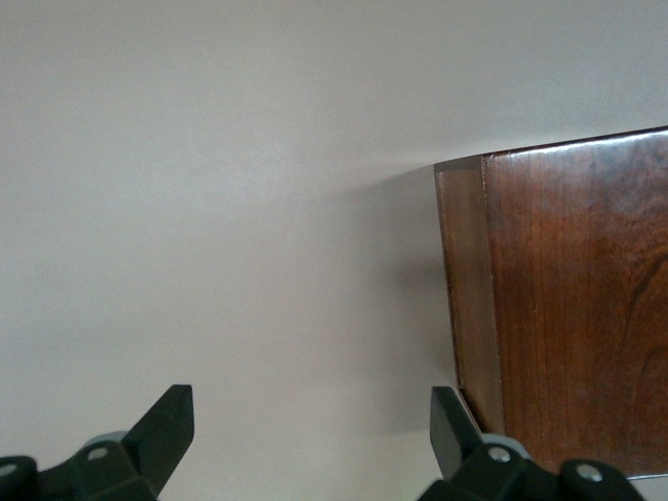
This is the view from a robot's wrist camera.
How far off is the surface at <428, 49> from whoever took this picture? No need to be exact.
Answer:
54 centimetres from the camera.
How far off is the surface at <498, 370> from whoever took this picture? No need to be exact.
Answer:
40 centimetres from the camera.
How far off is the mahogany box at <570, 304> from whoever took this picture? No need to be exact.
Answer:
38 centimetres from the camera.
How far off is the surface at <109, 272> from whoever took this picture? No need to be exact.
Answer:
61 centimetres from the camera.
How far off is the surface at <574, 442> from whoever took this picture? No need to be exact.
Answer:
40 centimetres from the camera.
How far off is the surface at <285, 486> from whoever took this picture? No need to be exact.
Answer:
67 centimetres from the camera.
